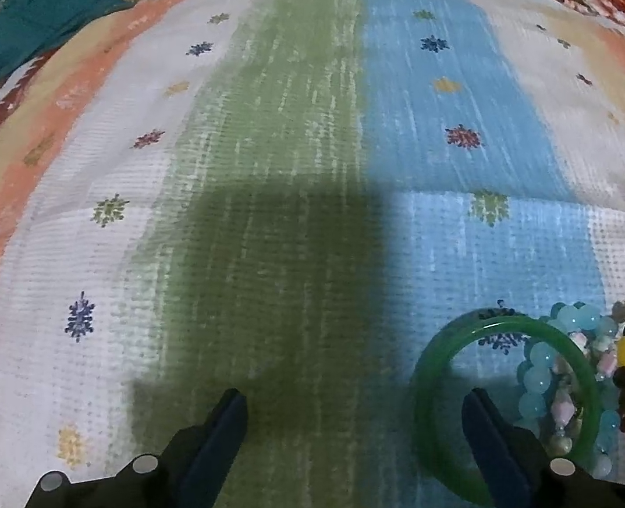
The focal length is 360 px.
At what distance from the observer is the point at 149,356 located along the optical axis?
0.130 meters

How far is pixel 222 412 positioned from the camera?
9.2 centimetres

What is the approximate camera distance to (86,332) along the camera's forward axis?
5.39 inches

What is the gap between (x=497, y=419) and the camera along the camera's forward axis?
0.080 meters

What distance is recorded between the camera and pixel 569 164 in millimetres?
169

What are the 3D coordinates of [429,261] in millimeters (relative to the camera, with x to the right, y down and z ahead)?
(49, 3, 144)

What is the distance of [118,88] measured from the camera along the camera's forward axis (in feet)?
0.793

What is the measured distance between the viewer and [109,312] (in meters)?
0.141

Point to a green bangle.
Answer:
(421, 397)

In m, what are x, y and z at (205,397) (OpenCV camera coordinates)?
(-0.041, 0.051, 0.121)

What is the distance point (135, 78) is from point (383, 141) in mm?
213

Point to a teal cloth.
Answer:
[46,7]

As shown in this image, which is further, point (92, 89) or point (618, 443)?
point (92, 89)

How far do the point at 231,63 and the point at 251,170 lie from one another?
0.120m

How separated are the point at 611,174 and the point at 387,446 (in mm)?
210

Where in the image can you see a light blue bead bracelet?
(538, 379)

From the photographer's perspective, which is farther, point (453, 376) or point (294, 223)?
point (294, 223)

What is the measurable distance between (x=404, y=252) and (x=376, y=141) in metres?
0.070

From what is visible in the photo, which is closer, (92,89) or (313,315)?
(313,315)

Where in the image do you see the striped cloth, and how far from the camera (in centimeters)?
(290, 199), 16.5 centimeters

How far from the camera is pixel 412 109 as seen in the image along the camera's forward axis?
7.72 inches
